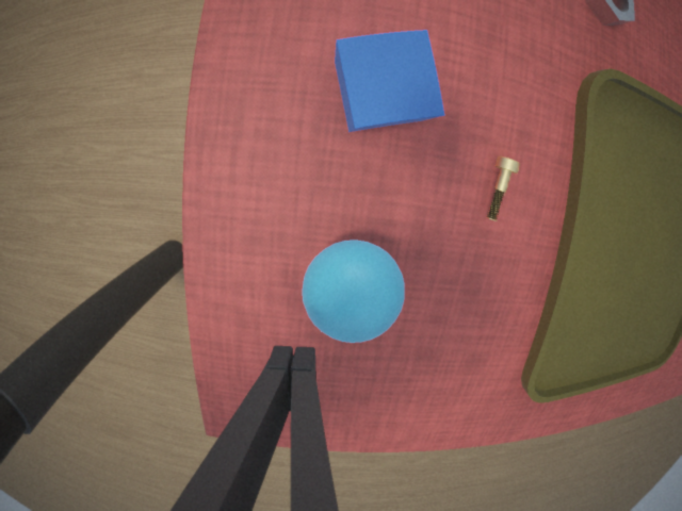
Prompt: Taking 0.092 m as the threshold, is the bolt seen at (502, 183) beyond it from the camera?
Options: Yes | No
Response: Yes

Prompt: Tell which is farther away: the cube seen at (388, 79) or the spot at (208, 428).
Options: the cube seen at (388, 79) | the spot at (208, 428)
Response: the spot at (208, 428)

